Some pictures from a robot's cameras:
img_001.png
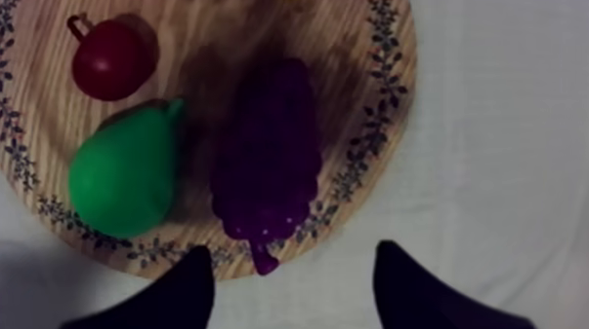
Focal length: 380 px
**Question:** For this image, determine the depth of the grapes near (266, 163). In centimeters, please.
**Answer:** 20.6 cm from the camera.

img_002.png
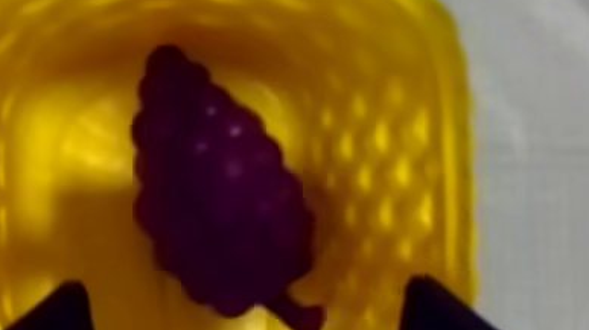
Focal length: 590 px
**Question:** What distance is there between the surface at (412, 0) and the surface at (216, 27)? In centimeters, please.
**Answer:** 8.9 cm

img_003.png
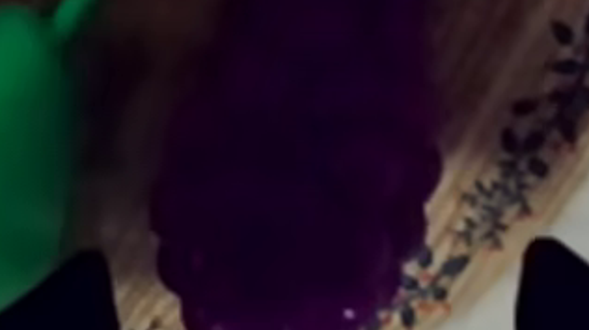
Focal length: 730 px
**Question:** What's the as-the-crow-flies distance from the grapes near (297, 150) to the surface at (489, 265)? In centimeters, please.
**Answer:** My estimate is 8.3 cm.

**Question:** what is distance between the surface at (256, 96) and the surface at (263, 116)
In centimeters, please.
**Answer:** Around 0.4 cm, point to point.

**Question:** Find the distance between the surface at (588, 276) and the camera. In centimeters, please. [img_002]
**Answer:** Depth: 30.5 cm.

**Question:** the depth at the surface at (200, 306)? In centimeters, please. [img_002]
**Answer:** I'd say 24.7 cm.

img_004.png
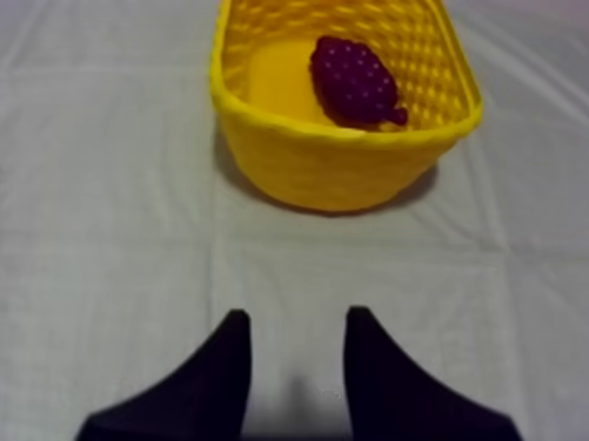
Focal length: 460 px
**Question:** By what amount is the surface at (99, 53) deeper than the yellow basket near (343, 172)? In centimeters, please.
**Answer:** My estimate is 11.8 cm.

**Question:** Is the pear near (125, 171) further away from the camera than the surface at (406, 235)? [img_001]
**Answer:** no

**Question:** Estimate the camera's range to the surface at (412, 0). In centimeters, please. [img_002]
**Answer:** That's 17.9 cm.

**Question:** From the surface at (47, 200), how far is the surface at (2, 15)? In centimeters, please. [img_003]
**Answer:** Best guess: 4.4 cm.

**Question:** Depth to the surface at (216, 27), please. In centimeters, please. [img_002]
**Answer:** Roughly 23.6 cm from the viewpoint.

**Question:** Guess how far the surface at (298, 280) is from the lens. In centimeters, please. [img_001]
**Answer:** 28.4 cm or so.

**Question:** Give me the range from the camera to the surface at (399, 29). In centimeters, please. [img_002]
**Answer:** Roughly 19.2 cm.

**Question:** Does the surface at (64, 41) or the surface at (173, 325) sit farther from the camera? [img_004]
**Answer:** The surface at (64, 41) is the farther one.

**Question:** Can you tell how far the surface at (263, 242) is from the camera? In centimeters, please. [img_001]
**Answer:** I'd say 22.1 cm.

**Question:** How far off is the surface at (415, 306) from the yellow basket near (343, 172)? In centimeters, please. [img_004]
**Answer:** It comes to 11.4 cm.

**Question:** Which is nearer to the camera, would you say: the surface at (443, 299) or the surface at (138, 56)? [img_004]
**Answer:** It looks like the surface at (443, 299) is nearer.

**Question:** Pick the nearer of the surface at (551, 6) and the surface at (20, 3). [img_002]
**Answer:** The surface at (20, 3), it seems.

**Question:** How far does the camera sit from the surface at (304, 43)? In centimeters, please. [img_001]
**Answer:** Maybe 23.3 cm.

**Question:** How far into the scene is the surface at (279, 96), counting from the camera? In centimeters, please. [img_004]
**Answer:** The surface at (279, 96) sits about 38.8 cm away.

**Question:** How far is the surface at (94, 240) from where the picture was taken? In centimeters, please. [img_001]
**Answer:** Looks like 23.8 cm.

